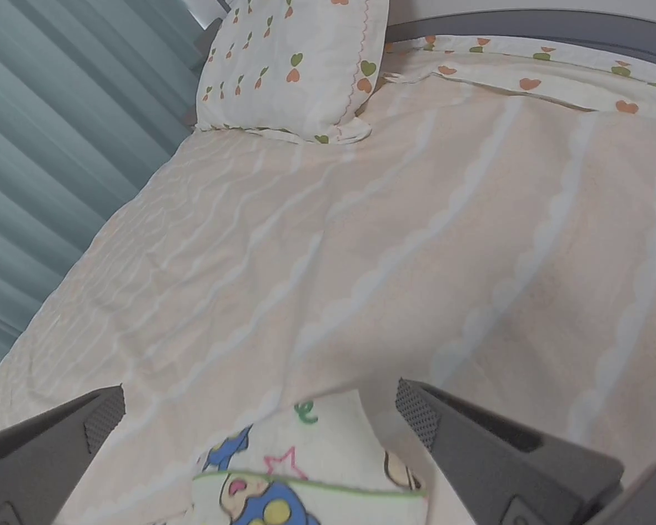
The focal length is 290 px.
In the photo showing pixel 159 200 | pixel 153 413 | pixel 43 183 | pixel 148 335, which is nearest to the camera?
pixel 153 413

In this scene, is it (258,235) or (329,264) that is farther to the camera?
(258,235)

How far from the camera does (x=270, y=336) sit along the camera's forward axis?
23.3cm

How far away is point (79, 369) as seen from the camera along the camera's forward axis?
347 millimetres

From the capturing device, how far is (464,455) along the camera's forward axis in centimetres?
6.6

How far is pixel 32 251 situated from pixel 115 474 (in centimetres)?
123.7

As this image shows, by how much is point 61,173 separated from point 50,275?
0.482 metres

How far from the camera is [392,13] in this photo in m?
0.432

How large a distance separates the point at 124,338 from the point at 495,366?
1.388ft

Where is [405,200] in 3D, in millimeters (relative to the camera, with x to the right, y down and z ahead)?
(68, -52, 249)

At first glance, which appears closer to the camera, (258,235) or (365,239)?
(365,239)

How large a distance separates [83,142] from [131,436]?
46.57 inches

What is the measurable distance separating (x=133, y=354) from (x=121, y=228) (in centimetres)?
54.5

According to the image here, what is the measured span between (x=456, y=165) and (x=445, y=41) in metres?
0.315

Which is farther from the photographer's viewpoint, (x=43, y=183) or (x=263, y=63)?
(x=43, y=183)

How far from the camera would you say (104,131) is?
2.823 ft

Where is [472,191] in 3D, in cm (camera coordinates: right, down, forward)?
(11.8, -5.4, 22.4)

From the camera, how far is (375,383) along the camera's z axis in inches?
6.78

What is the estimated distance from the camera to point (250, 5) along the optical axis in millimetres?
501

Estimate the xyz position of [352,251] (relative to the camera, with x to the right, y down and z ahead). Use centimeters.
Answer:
(2.0, -0.8, 23.7)

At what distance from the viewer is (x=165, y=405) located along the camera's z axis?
232 millimetres

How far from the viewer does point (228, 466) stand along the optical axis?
138 millimetres

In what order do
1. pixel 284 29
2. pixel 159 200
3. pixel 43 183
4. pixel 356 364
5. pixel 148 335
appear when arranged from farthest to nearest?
pixel 43 183 → pixel 159 200 → pixel 284 29 → pixel 148 335 → pixel 356 364
